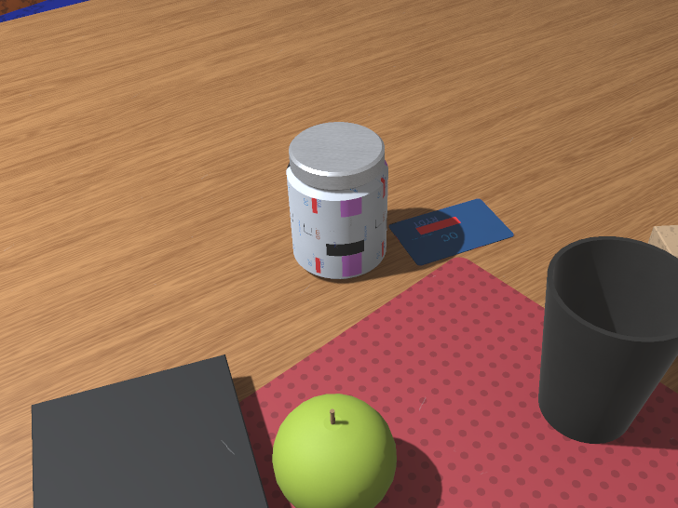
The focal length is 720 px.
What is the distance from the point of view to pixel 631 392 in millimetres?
386

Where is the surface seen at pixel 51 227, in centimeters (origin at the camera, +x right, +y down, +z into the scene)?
(-23.9, -2.2, 59.5)

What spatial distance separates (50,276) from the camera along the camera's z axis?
550mm

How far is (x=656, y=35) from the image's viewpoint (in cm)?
82.8

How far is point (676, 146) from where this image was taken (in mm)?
661

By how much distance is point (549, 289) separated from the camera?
379 mm

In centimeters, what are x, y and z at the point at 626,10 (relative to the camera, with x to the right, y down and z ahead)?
(34.7, -29.4, 88.1)

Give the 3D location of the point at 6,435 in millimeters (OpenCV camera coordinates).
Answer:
(-206, 113, 442)

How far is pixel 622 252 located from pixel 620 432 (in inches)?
4.20

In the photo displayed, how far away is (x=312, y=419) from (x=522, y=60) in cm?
55.5

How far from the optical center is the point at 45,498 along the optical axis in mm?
382

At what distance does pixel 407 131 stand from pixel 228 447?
0.39m

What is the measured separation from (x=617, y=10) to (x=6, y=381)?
788 millimetres

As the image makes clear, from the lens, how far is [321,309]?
518 millimetres

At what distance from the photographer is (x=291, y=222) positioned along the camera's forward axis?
1.734 ft

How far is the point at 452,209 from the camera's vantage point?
59.9 cm

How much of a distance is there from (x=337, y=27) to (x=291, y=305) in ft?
1.53

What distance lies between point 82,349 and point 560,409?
0.32 metres
